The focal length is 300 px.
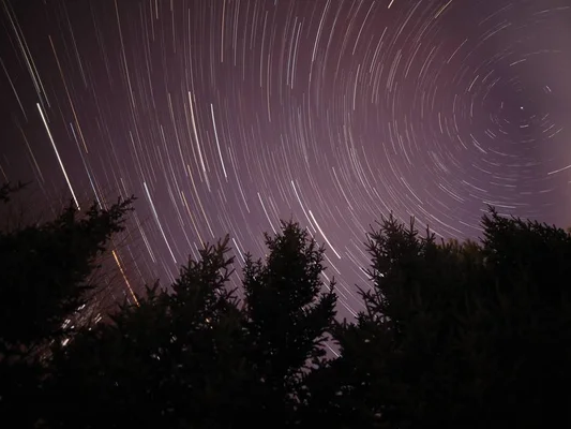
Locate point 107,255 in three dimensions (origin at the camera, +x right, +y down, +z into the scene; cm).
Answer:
(-787, 183, 1356)

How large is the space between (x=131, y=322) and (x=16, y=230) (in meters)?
3.42

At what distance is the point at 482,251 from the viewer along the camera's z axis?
8035 mm

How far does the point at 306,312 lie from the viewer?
25.8 ft

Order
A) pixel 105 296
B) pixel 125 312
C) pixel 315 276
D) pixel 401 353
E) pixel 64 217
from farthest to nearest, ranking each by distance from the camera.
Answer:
pixel 105 296, pixel 315 276, pixel 64 217, pixel 125 312, pixel 401 353

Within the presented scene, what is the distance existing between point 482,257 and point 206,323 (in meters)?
7.49

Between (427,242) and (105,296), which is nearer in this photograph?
(427,242)

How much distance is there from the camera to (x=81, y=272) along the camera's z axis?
6.25m

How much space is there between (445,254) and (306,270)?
370 centimetres

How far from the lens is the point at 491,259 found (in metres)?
7.30

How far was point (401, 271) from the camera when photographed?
641 cm

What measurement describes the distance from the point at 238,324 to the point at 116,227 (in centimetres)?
399

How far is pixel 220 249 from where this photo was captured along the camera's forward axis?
7.40m

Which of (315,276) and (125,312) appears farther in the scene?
(315,276)

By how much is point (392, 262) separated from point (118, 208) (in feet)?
22.8

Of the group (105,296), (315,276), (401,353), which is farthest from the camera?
(105,296)

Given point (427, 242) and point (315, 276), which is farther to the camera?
point (315, 276)

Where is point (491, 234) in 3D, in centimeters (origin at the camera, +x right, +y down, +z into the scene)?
(535, 52, 749)

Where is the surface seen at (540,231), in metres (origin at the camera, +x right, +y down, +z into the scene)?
(6.54, 0.43, 7.33)

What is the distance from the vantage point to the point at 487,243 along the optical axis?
7.52 m

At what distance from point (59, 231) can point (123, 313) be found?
245 centimetres

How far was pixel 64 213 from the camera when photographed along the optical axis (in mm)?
6977

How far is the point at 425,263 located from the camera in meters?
6.81
